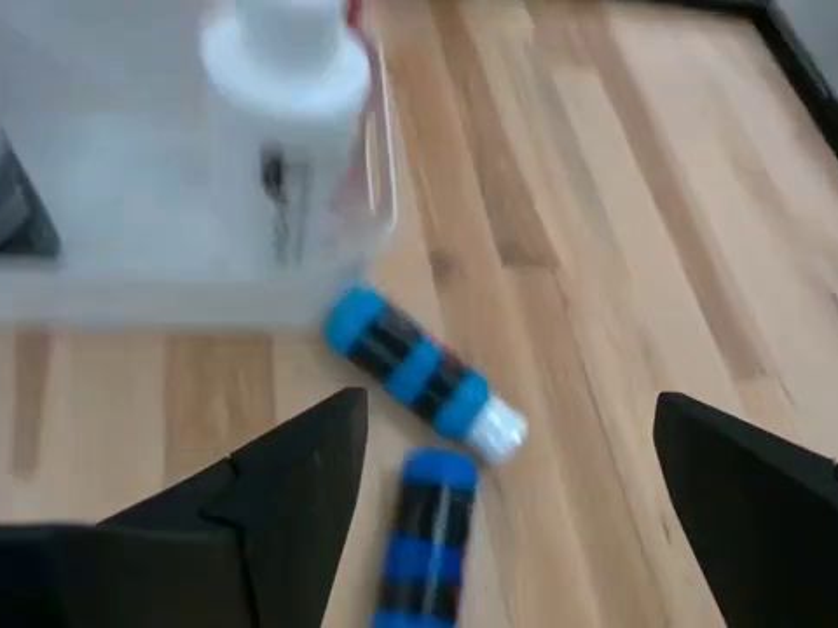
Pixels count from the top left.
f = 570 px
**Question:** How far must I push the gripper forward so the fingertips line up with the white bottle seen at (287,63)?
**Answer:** Around 8 centimeters

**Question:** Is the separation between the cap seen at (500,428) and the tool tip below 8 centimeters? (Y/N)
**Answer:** N

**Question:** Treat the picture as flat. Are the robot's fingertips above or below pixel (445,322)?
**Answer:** Below

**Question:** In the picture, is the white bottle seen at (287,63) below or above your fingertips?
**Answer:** Above

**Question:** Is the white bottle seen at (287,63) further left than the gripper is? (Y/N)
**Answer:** Y

